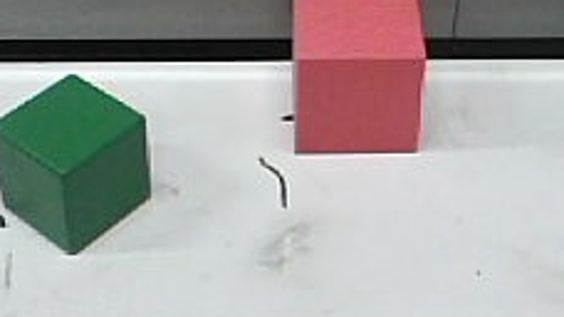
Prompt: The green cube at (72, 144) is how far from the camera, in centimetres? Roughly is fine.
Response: 51 centimetres

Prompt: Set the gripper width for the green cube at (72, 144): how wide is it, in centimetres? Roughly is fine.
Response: 7 centimetres

